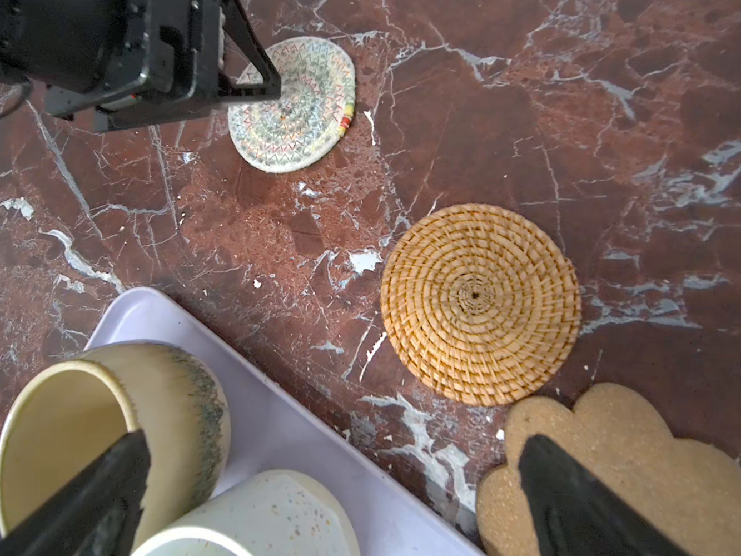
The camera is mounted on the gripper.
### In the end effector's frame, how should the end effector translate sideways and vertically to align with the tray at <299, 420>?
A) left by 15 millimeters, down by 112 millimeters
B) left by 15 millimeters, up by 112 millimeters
A)

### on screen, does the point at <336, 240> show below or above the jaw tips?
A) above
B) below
A)

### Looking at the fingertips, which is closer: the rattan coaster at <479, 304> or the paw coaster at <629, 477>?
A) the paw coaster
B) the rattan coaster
B)

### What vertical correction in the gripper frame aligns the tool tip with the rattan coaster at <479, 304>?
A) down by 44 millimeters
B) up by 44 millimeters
A)

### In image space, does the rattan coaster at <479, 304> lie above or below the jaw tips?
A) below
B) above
B)

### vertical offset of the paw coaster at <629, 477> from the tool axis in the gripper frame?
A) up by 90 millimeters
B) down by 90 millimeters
B)

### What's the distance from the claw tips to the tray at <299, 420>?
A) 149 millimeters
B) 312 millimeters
A)

